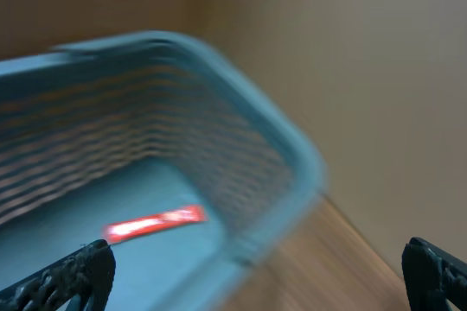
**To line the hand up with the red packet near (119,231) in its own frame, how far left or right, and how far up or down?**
0.224 metres left, 0.232 metres down

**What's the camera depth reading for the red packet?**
0.445 metres

